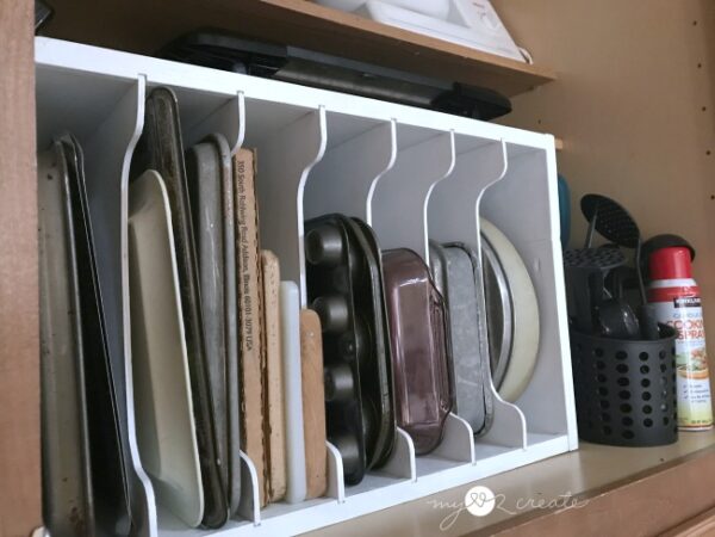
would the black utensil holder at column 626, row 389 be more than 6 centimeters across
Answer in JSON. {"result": true}
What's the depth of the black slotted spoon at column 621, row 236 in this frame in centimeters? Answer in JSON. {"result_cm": 133}
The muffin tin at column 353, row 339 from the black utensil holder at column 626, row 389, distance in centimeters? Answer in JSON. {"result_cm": 37}
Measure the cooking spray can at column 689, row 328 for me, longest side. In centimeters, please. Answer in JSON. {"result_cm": 23}
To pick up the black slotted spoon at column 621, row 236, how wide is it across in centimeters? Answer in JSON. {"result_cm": 7}
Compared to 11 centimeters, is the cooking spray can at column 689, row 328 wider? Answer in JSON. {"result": false}
